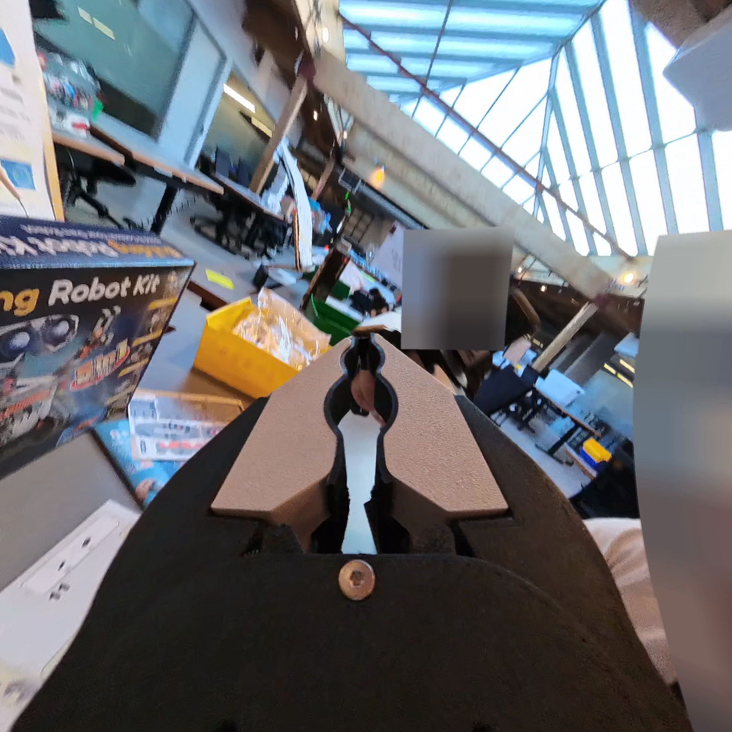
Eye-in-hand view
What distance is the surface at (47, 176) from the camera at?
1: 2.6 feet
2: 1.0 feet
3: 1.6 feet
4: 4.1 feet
2
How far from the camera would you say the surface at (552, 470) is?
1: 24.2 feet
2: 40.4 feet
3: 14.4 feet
3
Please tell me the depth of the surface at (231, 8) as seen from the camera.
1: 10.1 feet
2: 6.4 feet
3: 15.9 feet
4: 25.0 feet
3
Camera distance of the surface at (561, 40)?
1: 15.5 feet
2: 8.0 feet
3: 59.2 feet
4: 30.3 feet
1
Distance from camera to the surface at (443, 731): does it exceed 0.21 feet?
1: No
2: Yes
1
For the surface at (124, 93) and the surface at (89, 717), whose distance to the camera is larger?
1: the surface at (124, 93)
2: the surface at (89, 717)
1
